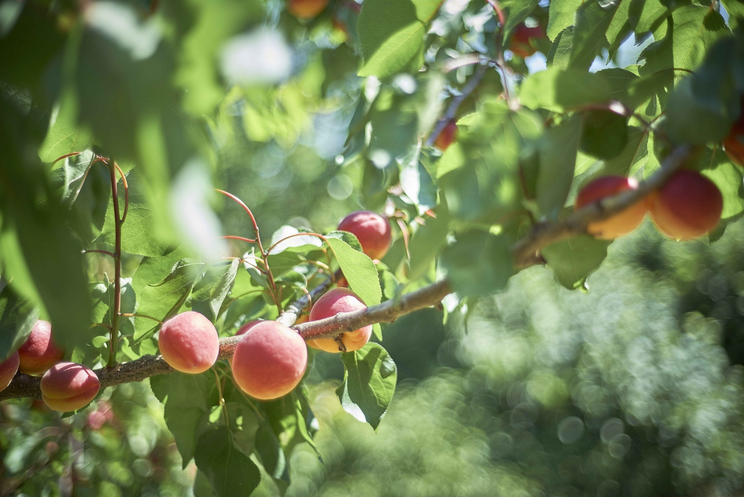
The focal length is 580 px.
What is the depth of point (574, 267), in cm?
36.9
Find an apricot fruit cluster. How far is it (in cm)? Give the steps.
Location: (663, 206)
Edge pixels: (573, 206), (722, 204)
Span in pixels = sqrt((722 - 573)**2 + (206 - 204)**2) = 149 px
Real span ~ 7.8 cm
Depth = focal length * real span / span in pixels = 580 * 7.8 / 149 = 30.4 cm
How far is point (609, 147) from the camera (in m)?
0.347
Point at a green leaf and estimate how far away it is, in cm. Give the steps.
Location: (557, 165)
Edge pixels: (547, 215), (574, 114)
Span in pixels = sqrt((574 - 547)**2 + (215 - 114)**2) = 105 px
Real span ~ 5.6 cm
Depth = focal length * real span / span in pixels = 580 * 5.6 / 105 = 30.9 cm
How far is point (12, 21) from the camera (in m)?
0.234
